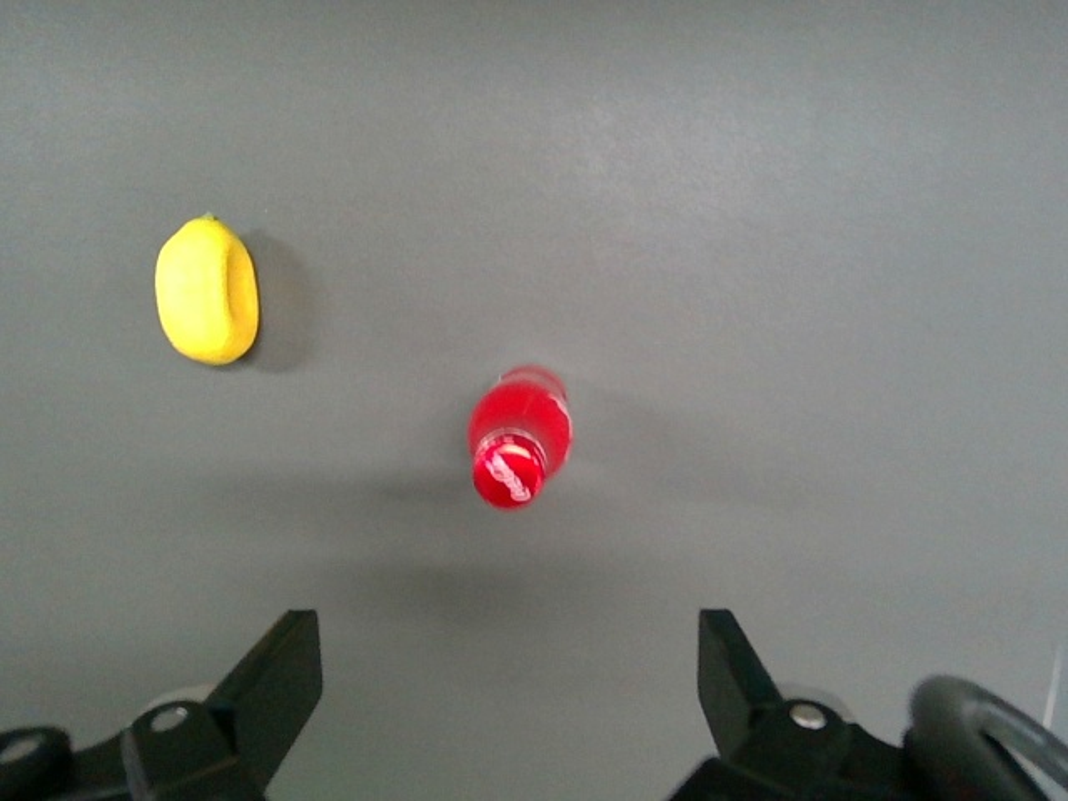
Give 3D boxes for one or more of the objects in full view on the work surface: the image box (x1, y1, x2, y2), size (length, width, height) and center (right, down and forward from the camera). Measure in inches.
- yellow lemon: [155, 215, 259, 365]; [3.2, 1.7, 1.9]; [-7.5, -2.6, 15.2] in

